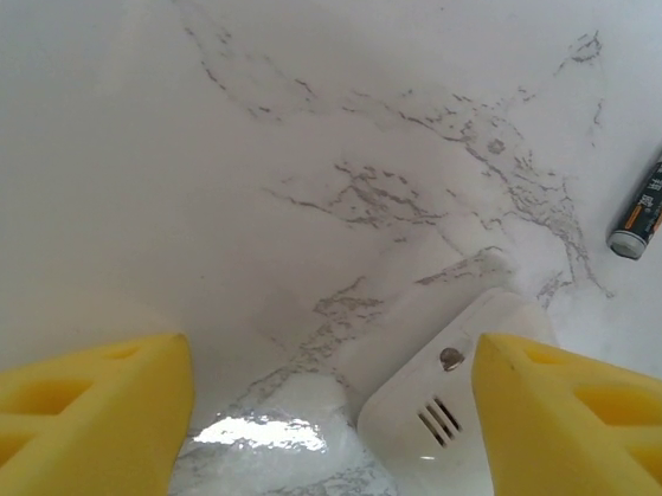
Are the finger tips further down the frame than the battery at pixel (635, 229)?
Yes.
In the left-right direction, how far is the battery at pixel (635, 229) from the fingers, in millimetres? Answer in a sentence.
It's 92 millimetres right.
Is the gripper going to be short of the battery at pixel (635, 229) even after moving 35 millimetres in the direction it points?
Yes
